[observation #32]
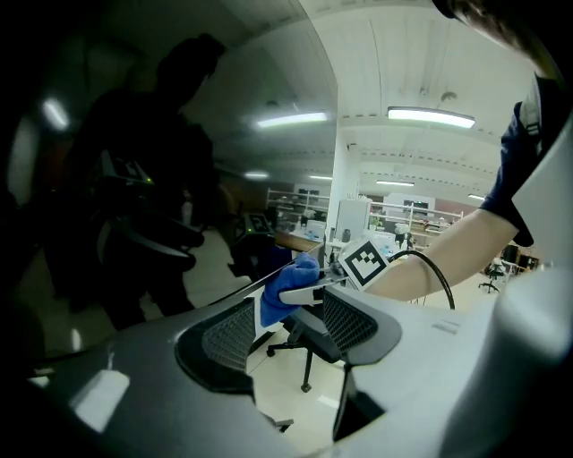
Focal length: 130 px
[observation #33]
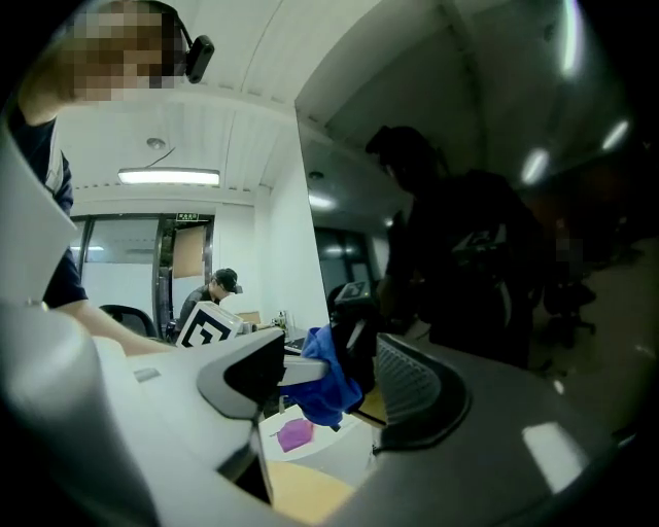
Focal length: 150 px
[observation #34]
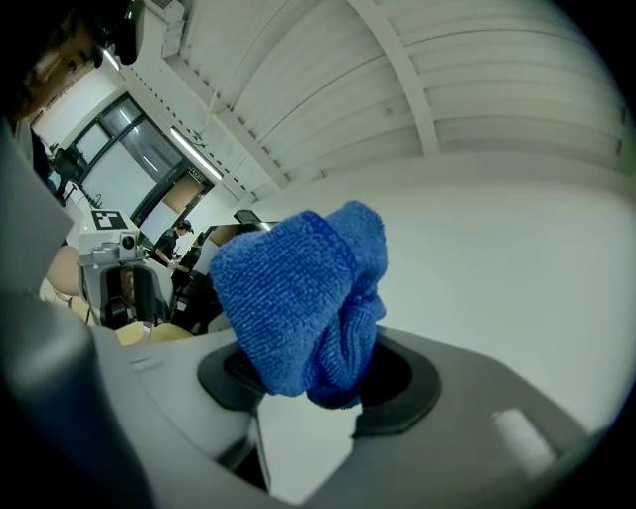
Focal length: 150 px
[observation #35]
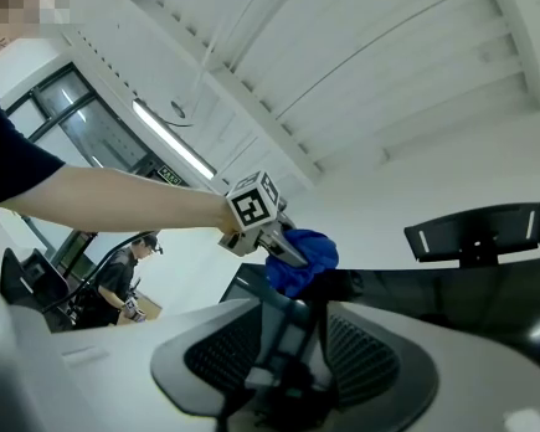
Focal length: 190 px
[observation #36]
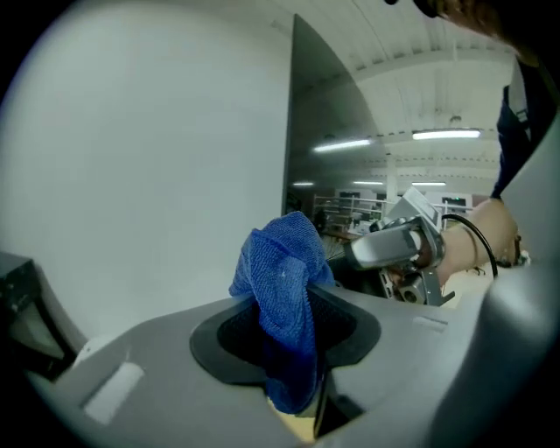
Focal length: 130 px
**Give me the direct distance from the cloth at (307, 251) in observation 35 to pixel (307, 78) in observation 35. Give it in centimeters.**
They're about 129.1 cm apart.

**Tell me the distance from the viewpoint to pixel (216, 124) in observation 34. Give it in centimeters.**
It's 155.3 cm away.

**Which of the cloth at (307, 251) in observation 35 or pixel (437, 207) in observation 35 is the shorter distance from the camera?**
Closer: the cloth at (307, 251) in observation 35

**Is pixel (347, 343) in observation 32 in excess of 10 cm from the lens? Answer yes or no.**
no

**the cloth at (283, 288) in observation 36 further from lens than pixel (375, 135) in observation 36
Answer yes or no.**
no

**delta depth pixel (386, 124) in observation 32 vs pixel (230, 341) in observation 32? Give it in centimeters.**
Depth difference is 148.0 cm.

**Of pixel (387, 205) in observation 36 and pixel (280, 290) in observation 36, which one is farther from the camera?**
Pixel (387, 205) in observation 36 is more distant.

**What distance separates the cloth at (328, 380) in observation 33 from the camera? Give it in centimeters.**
17.4 cm from the camera.

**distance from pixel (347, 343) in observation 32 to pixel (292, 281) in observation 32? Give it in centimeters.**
Looks like 17.6 cm.

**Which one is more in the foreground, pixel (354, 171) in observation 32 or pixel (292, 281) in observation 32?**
That's pixel (292, 281) in observation 32.

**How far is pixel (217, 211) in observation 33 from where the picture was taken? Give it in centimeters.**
Close to 209.4 cm.

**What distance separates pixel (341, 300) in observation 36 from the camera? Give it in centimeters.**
7.0 cm or so.

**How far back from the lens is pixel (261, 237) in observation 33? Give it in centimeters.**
Its depth is about 220.8 cm.

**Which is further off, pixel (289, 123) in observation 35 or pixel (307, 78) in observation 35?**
Pixel (289, 123) in observation 35.

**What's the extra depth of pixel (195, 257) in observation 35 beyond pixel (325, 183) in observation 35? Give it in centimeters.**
I'd say 99.3 cm.

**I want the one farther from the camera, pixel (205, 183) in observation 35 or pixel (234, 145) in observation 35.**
Pixel (205, 183) in observation 35 is the farther one.

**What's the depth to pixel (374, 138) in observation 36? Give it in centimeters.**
Its depth is about 227.2 cm.

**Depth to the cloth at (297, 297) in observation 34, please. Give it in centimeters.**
5.8 cm from the camera.

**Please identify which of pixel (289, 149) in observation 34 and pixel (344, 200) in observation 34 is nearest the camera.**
Pretty sure it's pixel (344, 200) in observation 34.

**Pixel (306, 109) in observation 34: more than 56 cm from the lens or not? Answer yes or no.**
yes

